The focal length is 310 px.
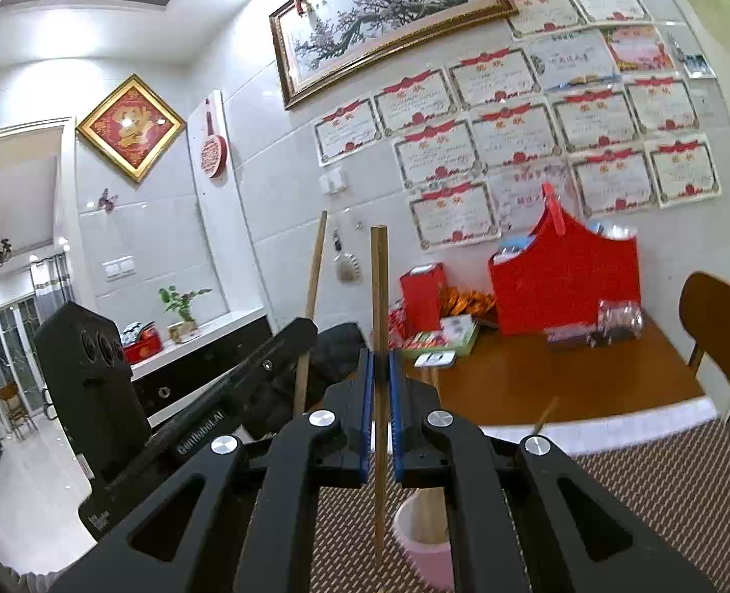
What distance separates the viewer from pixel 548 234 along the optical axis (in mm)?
640

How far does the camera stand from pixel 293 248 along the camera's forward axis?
131.9cm

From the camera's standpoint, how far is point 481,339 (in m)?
0.824

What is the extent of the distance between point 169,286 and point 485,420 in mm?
1491

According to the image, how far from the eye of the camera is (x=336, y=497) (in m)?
0.412

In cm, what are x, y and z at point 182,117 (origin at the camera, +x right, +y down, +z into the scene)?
(-109.5, -102.6, 140.2)

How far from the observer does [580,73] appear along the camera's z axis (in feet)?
1.933

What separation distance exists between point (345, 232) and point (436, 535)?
41.55 inches

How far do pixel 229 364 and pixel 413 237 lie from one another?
947 millimetres

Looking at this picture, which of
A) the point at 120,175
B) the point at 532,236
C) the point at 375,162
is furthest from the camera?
the point at 120,175

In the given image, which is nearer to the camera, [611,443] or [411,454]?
[411,454]

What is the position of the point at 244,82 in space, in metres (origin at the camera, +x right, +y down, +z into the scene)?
(-0.603, -1.025, 1.188)

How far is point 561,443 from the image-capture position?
0.358 meters

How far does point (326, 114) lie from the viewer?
41.35 inches

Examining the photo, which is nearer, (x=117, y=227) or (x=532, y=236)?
(x=532, y=236)

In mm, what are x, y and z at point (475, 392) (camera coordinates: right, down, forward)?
(221, 198, 590)

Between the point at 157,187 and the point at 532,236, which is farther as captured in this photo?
the point at 157,187

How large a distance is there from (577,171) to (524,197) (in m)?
0.194

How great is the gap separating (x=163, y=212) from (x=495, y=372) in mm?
1626

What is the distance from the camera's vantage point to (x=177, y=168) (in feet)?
4.621

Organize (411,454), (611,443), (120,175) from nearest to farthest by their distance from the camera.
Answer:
(411,454) < (611,443) < (120,175)

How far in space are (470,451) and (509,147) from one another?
0.962 m

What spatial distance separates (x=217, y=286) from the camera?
159.4cm
